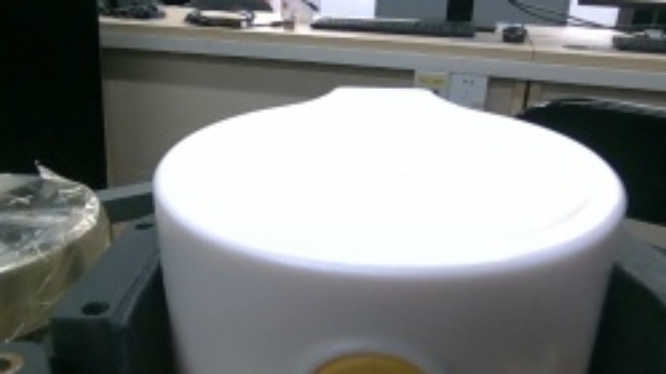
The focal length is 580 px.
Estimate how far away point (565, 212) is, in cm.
6.8
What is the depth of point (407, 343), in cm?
6.1
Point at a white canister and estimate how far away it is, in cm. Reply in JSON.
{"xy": [389, 223], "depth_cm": 6.5}
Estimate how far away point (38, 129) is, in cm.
141.9
